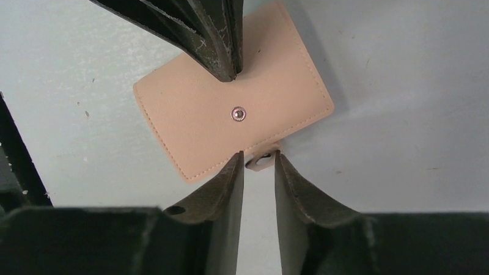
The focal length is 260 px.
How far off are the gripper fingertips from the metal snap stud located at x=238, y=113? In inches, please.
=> 1.1in
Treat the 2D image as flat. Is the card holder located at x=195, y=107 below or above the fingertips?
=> above
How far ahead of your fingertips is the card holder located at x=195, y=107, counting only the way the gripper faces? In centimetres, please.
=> 2.7cm
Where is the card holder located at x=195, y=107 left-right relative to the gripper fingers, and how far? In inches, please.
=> left: 1.5in
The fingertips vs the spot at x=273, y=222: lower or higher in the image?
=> higher
